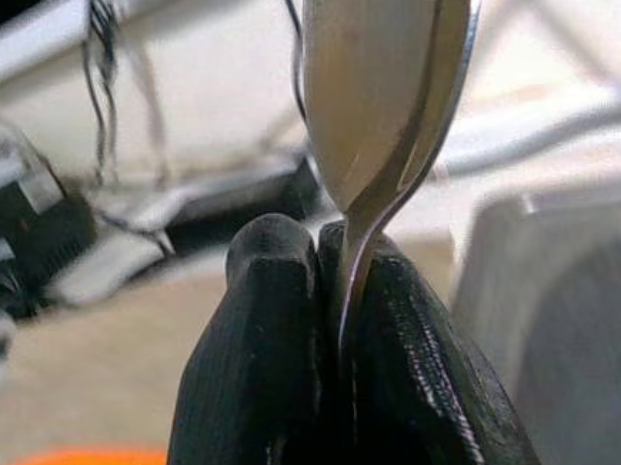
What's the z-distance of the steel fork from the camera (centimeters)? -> Can't see any steel fork
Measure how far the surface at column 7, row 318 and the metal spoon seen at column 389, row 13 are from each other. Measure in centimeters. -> 51.7 cm
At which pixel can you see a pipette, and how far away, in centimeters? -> No pipette in view
